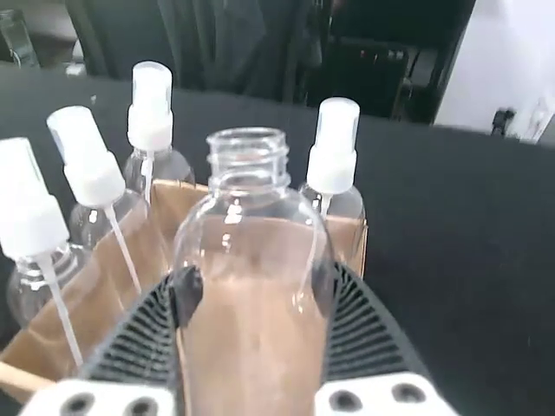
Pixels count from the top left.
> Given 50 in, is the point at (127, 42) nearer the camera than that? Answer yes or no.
Yes.
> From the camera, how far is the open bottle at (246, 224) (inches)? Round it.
4 in.
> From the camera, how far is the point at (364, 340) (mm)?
92 mm.
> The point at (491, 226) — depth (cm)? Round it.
33 cm.
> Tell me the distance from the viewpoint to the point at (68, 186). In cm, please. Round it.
37 cm.
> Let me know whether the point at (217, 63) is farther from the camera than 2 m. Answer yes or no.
No.
